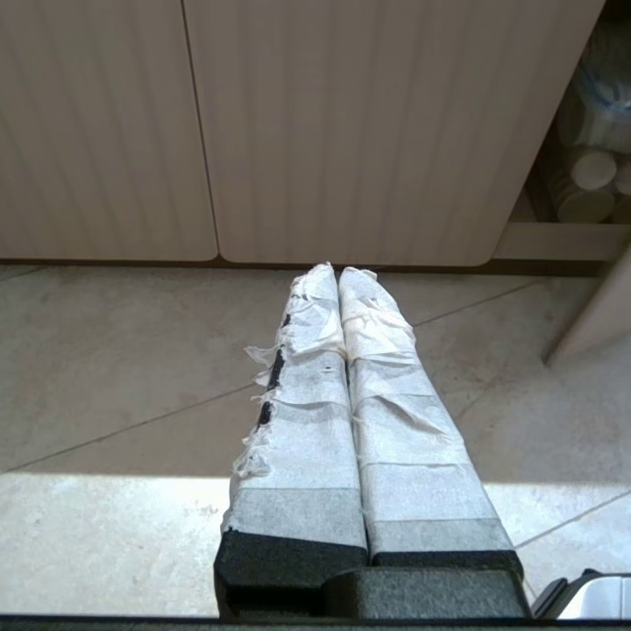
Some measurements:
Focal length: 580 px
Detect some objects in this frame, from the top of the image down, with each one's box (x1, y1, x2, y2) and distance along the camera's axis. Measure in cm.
1. beige cabinet: [186, 0, 602, 266], 70.8 cm
2. white bottle: [564, 147, 618, 190], 83.1 cm

